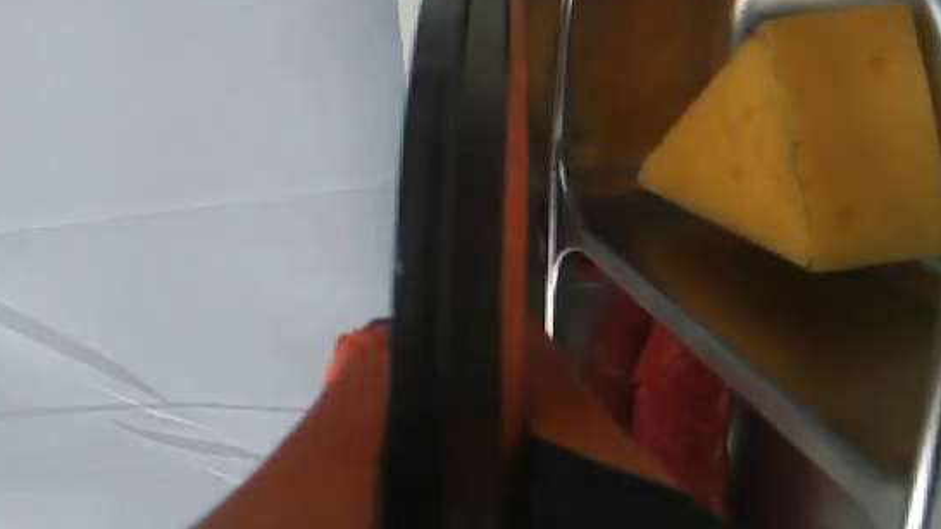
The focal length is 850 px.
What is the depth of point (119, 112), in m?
0.639
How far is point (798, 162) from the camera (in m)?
0.162
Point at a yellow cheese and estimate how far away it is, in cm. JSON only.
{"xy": [817, 147], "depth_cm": 16.2}
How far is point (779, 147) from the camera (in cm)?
16.6
